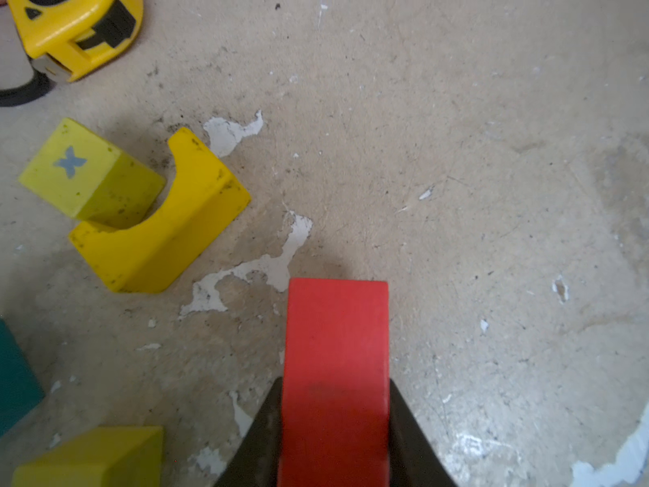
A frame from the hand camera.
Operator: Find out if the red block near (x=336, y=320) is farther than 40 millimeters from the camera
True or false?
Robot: True
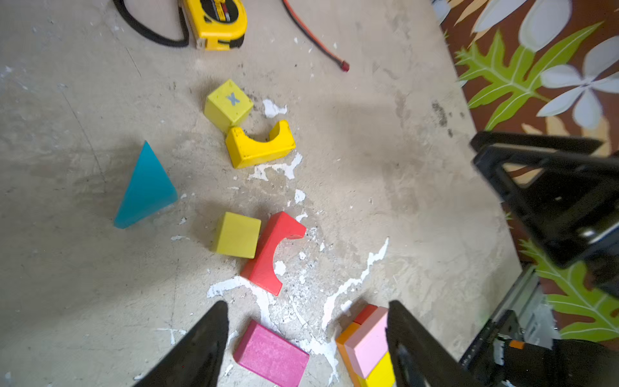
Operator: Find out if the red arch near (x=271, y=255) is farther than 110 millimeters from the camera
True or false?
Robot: True
